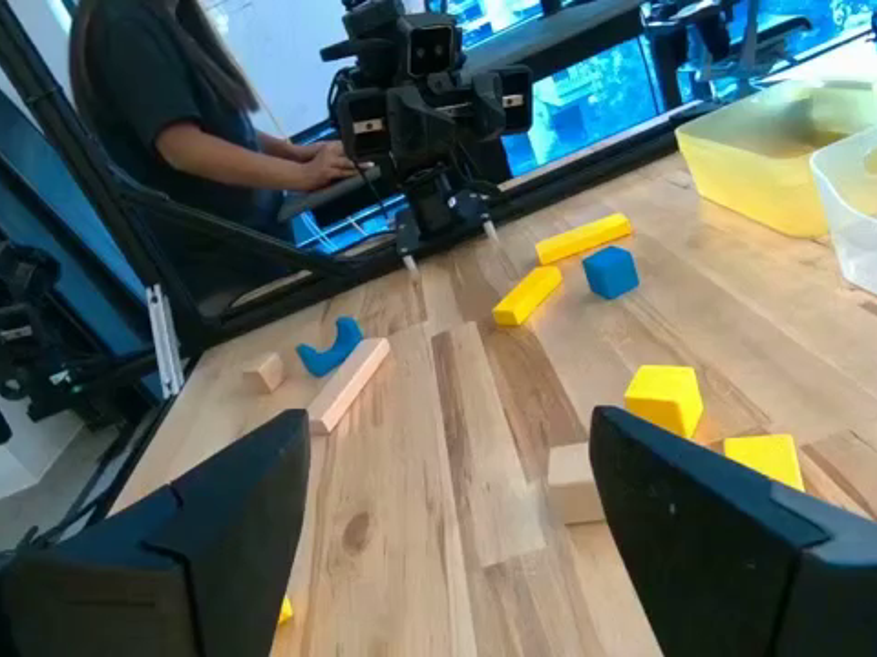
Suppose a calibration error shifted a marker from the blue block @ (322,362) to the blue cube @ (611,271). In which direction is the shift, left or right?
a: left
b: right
b: right

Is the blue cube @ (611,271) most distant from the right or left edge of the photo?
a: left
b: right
a: left

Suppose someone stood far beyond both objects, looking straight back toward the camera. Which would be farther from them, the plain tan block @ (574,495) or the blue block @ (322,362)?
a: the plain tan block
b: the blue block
a: the plain tan block

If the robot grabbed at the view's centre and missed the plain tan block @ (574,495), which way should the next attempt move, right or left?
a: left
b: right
b: right

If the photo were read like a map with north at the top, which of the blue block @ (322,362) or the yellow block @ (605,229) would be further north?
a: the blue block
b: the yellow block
b: the yellow block

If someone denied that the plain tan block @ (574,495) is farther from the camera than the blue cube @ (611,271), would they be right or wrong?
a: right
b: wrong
a: right

